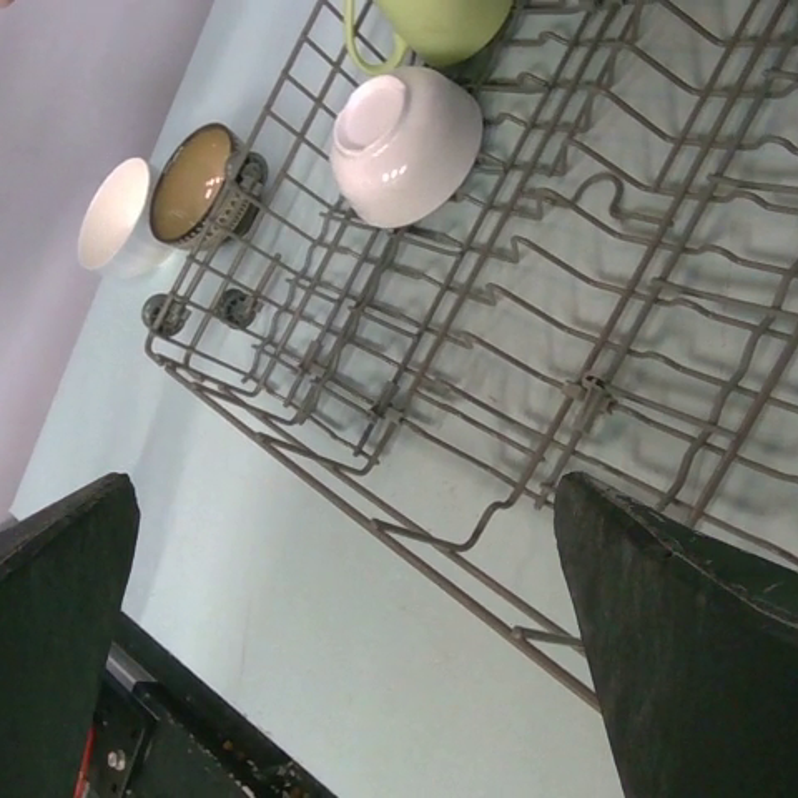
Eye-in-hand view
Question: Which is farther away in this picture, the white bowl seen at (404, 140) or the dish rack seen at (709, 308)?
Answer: The white bowl.

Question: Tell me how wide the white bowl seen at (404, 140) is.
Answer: 3.8 inches.

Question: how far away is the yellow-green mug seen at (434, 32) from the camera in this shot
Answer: 18.8 inches.

